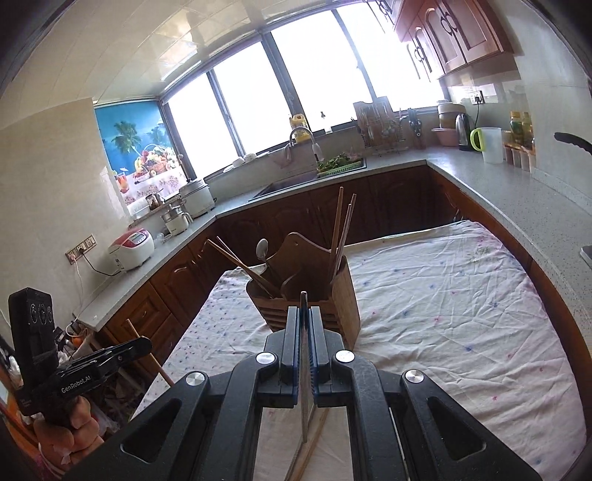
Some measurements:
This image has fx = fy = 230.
| the surface at (419, 143) distance from the surface at (363, 198) | 0.6 metres |
| the surface at (263, 362) distance from the surface at (265, 80) | 2.3 metres |
| the surface at (485, 331) distance from the surface at (302, 160) | 1.7 metres |
